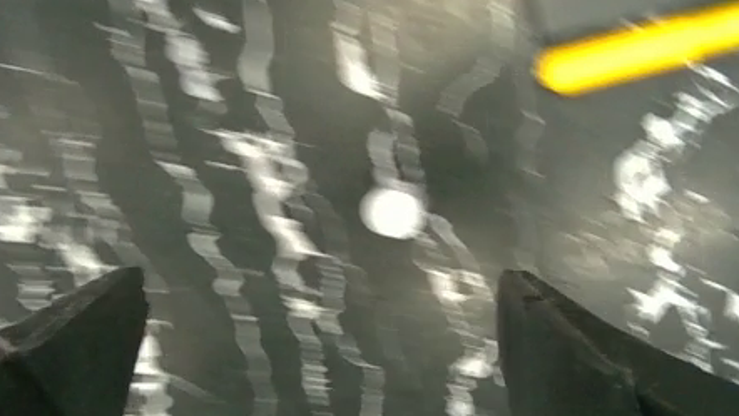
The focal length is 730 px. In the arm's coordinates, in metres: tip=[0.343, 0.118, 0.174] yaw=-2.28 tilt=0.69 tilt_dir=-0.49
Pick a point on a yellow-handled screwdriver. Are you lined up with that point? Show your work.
Yellow-handled screwdriver: pixel (621, 55)
Where the gripper would land if lowered vertically: (399, 164)
Error right in the image ≈ 0.085 m
Error up in the image ≈ 0.047 m
Image right, in the arm's axes = (cos(yaw), sin(yaw)) = (cos(-2.28), sin(-2.28)) = (-0.651, -0.759)
Image up, in the arm's axes = (-sin(yaw), cos(yaw)) = (0.759, -0.651)
Move = error right * image right + error up * image up = 0.085 * (-0.651, -0.759) + 0.047 * (0.759, -0.651) = (-0.020, -0.095) m
New position = tip + move = (0.343, 0.118) + (-0.020, -0.095) = (0.323, 0.023) m
Length of the move = sqrt((-0.020)^2 + (-0.095)^2) = 0.097 m
Lined up (within 0.02 m)? 0.097 >= 0.02, so no
